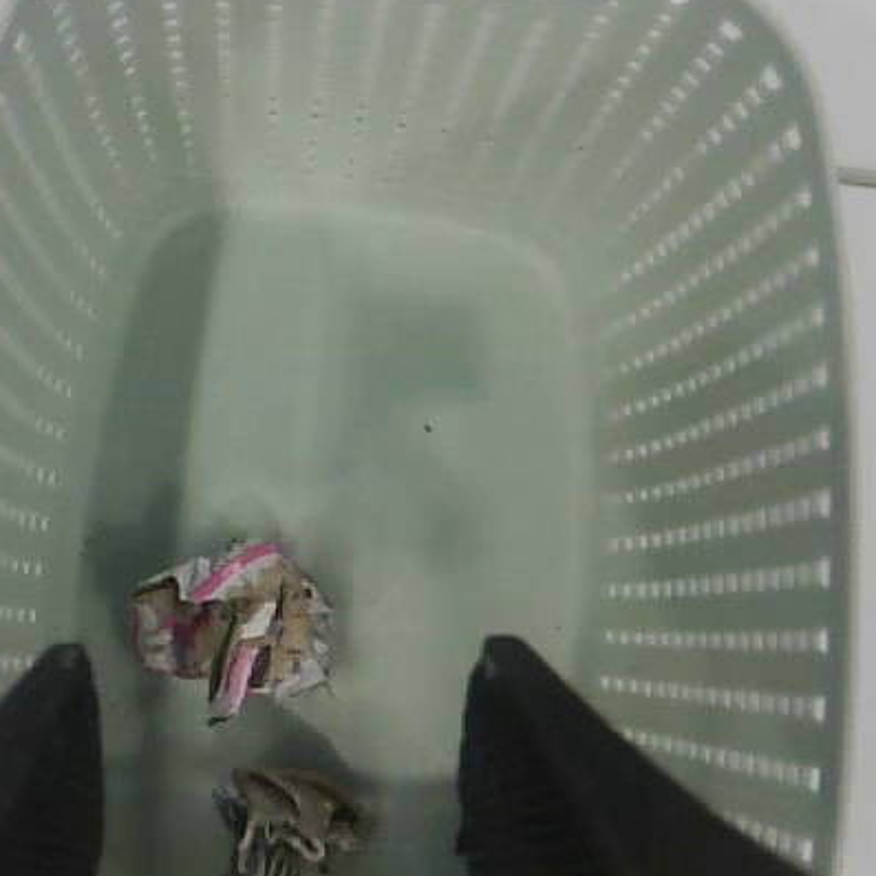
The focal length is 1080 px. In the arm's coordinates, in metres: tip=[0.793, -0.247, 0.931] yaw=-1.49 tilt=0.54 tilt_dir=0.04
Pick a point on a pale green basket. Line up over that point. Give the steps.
Pale green basket: pixel (702, 398)
Going straight down, the gripper lands at: (255, 620)
Offset right in the image: about 0.094 m
Offset up in the image: about 0.046 m
Image right, in the arm's axes = (cos(yaw), sin(yaw)) = (cos(-1.49), sin(-1.49)) = (0.081, -0.997)
Image up, in the arm's axes = (-sin(yaw), cos(yaw)) = (0.997, 0.081)
Move = offset right * image right + offset up * image up = 0.094 * (0.081, -0.997) + 0.046 * (0.997, 0.081) = (0.053, -0.090) m
Target = tip + move = (0.793, -0.247) + (0.053, -0.090) = (0.846, -0.337) m
Length of the move = sqrt(0.053^2 + (-0.090)^2) = 0.104 m
Lined up already (within 0.02 m)? 0.104 >= 0.02, so no
